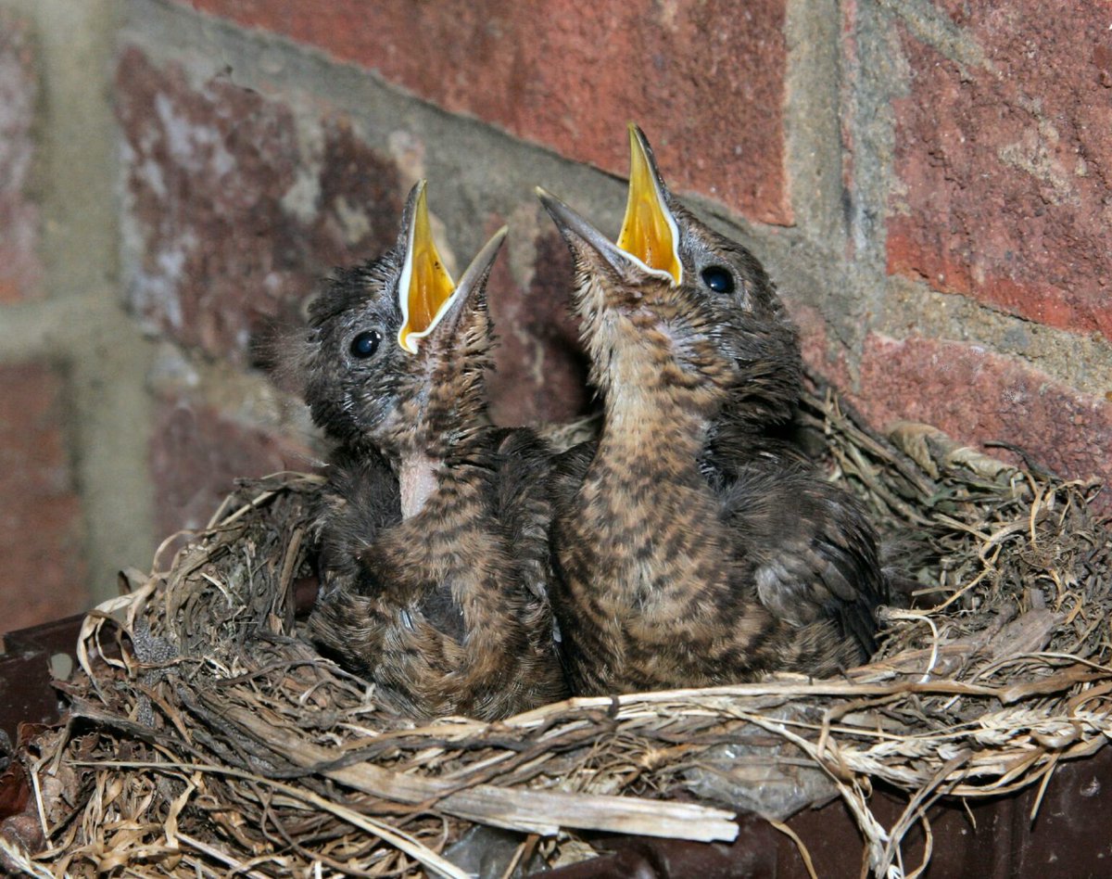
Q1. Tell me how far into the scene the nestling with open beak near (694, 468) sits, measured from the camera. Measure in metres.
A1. The camera is separated from the nestling with open beak near (694, 468) by 0.361 metres.

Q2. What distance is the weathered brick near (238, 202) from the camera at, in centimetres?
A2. The weathered brick near (238, 202) lies at roughly 47.3 centimetres from the camera.

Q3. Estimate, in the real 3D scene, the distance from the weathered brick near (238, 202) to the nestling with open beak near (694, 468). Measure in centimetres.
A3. The distance separating the weathered brick near (238, 202) and the nestling with open beak near (694, 468) is roughly 15.7 centimetres.

